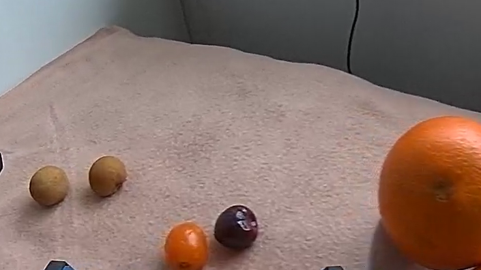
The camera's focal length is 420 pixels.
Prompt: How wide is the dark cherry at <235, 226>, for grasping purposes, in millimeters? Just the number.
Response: 24

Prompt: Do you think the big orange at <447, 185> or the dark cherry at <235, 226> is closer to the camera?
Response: big orange

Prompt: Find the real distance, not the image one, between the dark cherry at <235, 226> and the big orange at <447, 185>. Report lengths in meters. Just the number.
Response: 0.120

